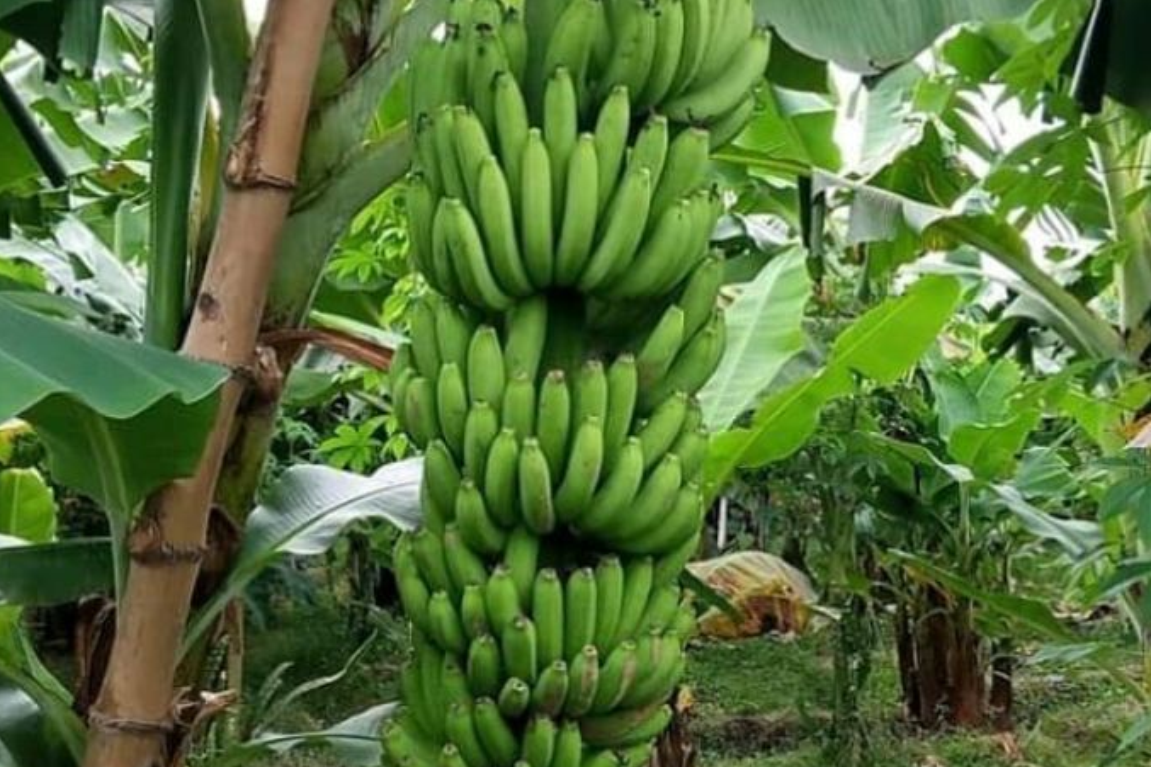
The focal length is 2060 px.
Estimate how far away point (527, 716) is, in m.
2.350
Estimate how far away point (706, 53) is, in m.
2.437
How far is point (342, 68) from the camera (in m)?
2.566
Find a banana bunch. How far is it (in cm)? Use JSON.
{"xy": [566, 378], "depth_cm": 237.0}
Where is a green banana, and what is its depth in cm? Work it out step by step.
Position in the image: (536, 210)
Edge pixels: (534, 130), (539, 288)
Apparent span = √((539 − 534)² + (288 − 130)²) = 158 px
True span ≈ 18.1 cm
Distance = focal length × true span / apparent span = 2060 × 18.1 / 158 = 236.0 cm
